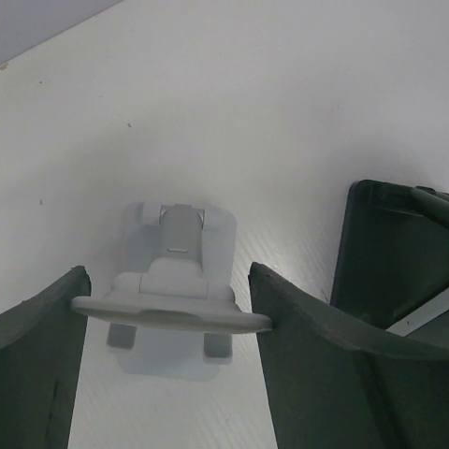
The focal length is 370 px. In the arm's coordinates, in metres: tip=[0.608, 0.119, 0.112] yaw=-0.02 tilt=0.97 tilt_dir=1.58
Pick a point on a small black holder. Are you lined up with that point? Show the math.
Small black holder: at (396, 259)
Going straight down, the gripper lands at: (170, 272)
Gap right in the picture ~ 0.138 m
Gap up in the picture ~ 0.006 m
Picture right, in the arm's axes = (cos(yaw), sin(yaw)) = (cos(-0.02), sin(-0.02)) = (1.000, -0.020)
Picture up, in the arm's axes = (-sin(yaw), cos(yaw)) = (0.020, 1.000)
Move = gap right * picture right + gap up * picture up = 0.138 * (1.000, -0.020) + 0.006 * (0.020, 1.000) = (0.138, 0.003) m
Target = tip + move = (0.608, 0.119) + (0.138, 0.003) = (0.746, 0.122) m
Length of the move = sqrt(0.138**2 + 0.003**2) = 0.138 m
Lined up (within 0.02 m)? 0.138 >= 0.02, so no
